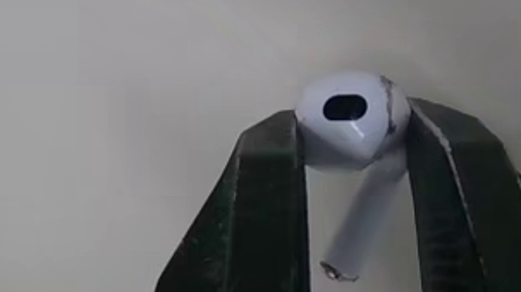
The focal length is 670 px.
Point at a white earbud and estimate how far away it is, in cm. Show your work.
Position in the image: (353, 114)
Endpoints: (346, 72), (375, 240)
Apparent size = √((375 - 346)² + (240 - 72)²) = 170 px
True size ≈ 2.6 cm
Depth = focal length · true size / apparent size = 670 · 2.6 / 170 = 10.2 cm
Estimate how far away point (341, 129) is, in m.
0.093
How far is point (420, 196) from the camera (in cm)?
8.7
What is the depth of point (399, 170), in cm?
9.9
